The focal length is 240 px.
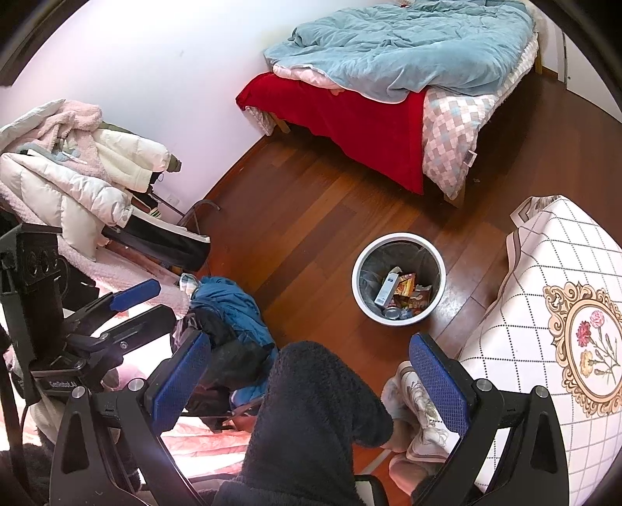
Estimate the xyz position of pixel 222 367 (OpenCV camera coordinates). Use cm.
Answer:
(-28.6, 34.1, 71.0)

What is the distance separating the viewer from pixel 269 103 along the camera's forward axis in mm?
1210

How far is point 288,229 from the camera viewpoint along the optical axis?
1226mm

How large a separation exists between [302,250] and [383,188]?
0.488 m

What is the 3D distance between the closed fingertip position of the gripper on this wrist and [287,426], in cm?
33.6

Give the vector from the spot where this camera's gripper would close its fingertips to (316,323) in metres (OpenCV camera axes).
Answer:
(0.029, 0.200, 0.821)

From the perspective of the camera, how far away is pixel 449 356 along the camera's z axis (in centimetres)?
67.0

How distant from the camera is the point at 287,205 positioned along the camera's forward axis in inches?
51.41

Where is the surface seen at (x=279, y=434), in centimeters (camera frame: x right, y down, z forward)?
(-5.2, 29.7, 34.4)

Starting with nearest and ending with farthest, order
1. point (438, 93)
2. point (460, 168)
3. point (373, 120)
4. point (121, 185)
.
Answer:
point (438, 93)
point (460, 168)
point (373, 120)
point (121, 185)

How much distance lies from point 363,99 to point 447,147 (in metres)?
0.340

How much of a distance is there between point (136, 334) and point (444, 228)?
3.270ft

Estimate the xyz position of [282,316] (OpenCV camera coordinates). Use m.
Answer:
(-0.119, 0.228, 1.038)

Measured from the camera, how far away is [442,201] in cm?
88.9

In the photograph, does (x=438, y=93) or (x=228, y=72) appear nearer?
(x=438, y=93)

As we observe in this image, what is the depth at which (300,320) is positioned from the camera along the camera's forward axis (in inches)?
38.89

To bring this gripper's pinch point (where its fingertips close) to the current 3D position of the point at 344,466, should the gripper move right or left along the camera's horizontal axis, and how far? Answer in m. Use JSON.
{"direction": "right", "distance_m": 0.060}

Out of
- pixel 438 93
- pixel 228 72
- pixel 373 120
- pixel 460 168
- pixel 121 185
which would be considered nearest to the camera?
pixel 438 93

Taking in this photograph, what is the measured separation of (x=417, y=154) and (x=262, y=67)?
4.704 ft

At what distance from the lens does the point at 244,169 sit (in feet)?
5.598

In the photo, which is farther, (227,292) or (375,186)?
(375,186)

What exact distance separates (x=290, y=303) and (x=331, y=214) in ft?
1.519

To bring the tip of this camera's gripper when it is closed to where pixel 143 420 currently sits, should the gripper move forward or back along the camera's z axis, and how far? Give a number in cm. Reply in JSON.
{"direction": "back", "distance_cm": 7.8}

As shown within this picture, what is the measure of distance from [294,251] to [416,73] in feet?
2.991

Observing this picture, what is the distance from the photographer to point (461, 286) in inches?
29.00

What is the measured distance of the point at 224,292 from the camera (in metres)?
0.955

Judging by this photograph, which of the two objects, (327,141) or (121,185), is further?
(327,141)
